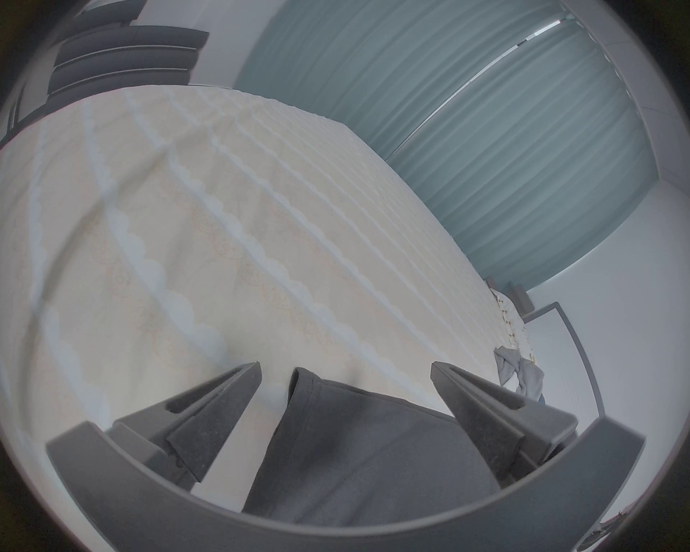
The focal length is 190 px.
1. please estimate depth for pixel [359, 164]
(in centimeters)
About 52.7 cm.
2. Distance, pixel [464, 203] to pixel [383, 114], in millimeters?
About 842 mm.
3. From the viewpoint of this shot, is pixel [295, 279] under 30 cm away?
Yes.
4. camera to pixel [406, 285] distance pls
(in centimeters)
About 29.2 cm.
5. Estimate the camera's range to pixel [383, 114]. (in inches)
About 38.9 in.
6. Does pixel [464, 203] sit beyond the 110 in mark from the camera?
No.
